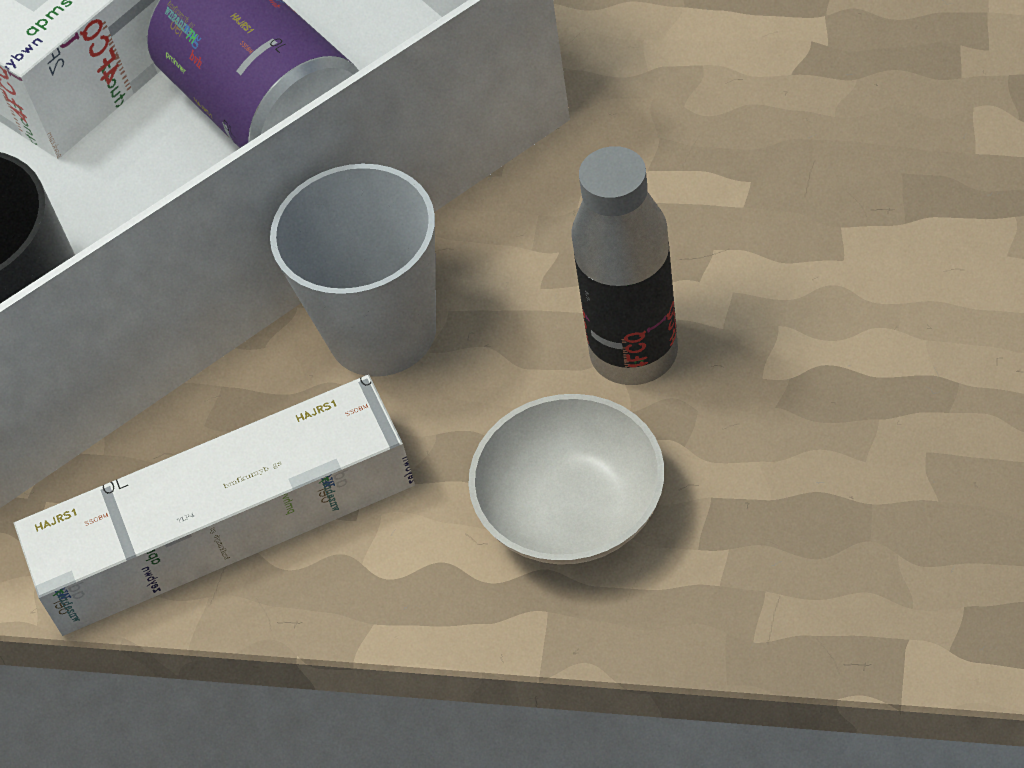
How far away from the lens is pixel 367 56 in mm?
1156

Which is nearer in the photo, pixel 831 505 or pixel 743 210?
pixel 831 505

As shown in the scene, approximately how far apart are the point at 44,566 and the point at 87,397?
9.8cm

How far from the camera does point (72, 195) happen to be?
1122mm

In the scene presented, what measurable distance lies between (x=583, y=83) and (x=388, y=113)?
15.6cm

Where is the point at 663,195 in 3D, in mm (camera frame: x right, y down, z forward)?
(80, -99, 1076)

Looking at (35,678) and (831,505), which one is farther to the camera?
(35,678)

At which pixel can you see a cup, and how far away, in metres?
[357,249], 1.036 metres

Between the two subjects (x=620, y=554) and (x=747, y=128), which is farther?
(x=747, y=128)

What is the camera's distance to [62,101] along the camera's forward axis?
1118 millimetres

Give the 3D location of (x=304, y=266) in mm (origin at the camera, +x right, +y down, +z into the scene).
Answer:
(-103, -58, 1013)

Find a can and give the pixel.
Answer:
(243, 60)

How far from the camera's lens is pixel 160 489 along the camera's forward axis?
3.149 feet

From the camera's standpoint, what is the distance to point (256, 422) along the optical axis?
38.41 inches

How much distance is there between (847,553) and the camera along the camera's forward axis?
37.03 inches

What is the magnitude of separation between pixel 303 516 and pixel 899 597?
0.28 meters

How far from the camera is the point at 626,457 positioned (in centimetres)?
97.2

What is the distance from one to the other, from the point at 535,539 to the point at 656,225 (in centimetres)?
15.7

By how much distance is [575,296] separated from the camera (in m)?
1.04
